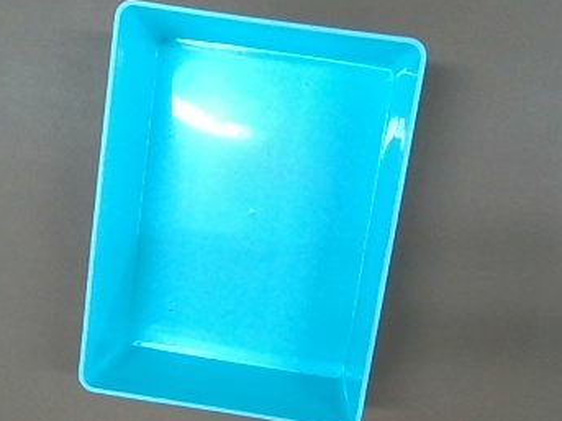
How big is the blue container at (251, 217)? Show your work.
Actual size ≈ 32.4 cm
Edges: (220, 409), (273, 21)
Apparent size = √((273 - 220)² + (409 - 21)²) = 392 px
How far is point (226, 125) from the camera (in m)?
0.593
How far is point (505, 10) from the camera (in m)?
0.566
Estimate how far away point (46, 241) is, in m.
0.619
